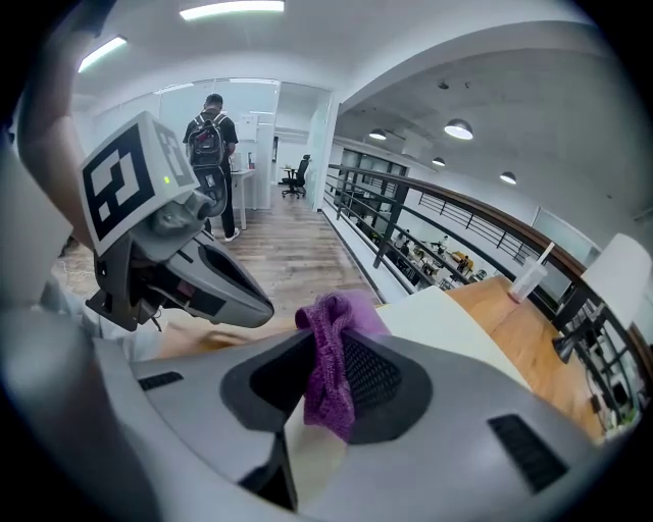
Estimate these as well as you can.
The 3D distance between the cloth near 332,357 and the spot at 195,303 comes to 0.11 m.
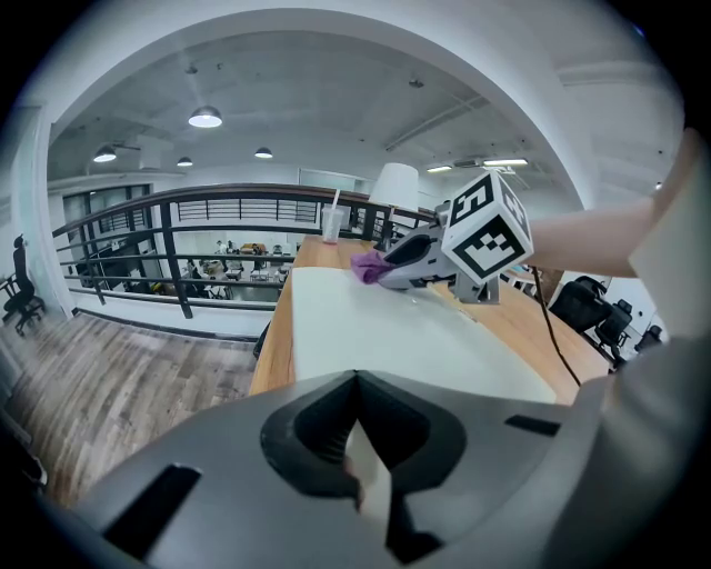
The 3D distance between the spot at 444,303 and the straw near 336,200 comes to 0.58 m.
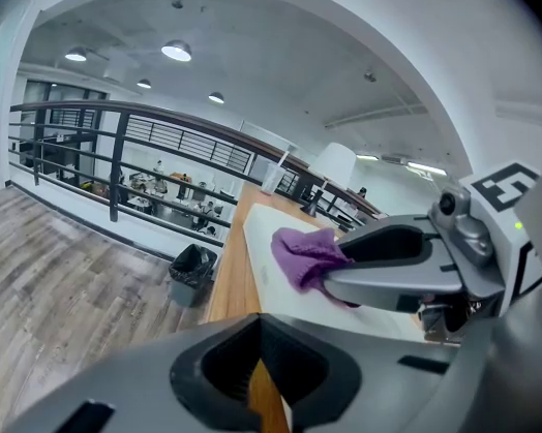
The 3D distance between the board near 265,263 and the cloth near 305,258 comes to 0.08 m.
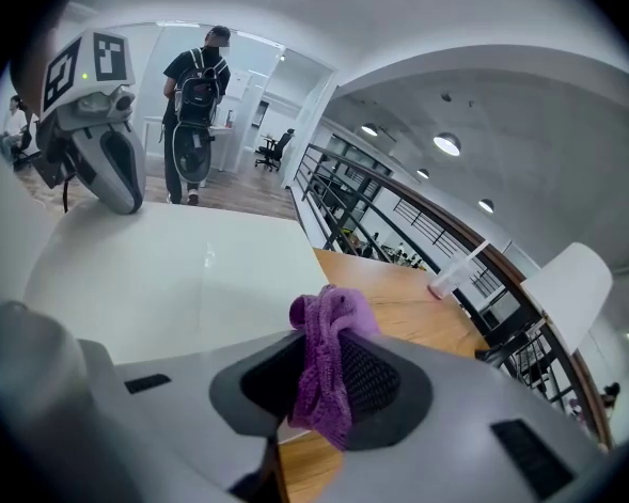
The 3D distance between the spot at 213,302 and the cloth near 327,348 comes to 0.09 m.
